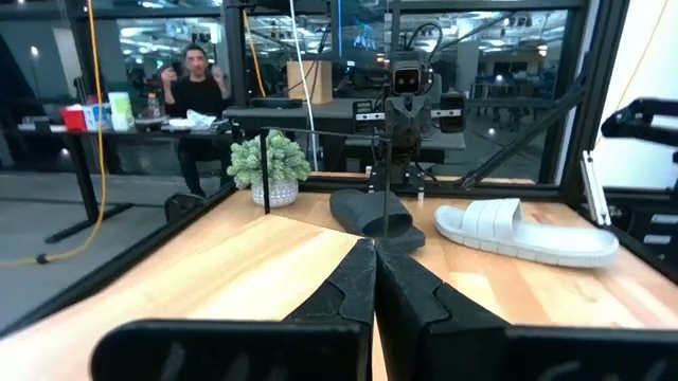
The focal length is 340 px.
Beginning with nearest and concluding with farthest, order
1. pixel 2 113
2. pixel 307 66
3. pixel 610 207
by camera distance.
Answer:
1. pixel 610 207
2. pixel 307 66
3. pixel 2 113

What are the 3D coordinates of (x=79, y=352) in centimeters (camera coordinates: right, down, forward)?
(-20.8, 12.6, 26.9)

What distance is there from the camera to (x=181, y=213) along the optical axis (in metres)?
0.636

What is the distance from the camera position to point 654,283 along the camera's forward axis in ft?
1.431

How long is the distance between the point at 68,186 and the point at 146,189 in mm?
834

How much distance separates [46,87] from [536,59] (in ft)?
15.668

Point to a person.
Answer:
(196, 78)

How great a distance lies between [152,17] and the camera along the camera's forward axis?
10.608ft

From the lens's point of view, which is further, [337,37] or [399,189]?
[337,37]

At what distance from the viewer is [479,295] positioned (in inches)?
16.08

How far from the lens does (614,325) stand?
1.174ft

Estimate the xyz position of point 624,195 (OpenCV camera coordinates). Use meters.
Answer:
(0.589, 0.003, 0.707)

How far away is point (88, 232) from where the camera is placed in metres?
2.467

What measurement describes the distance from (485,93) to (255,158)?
124.55 inches

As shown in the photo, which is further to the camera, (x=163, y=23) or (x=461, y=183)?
(x=163, y=23)

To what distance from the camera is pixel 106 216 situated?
2741 millimetres

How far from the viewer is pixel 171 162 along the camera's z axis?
136.73 inches

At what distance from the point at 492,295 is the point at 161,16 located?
384.7 centimetres
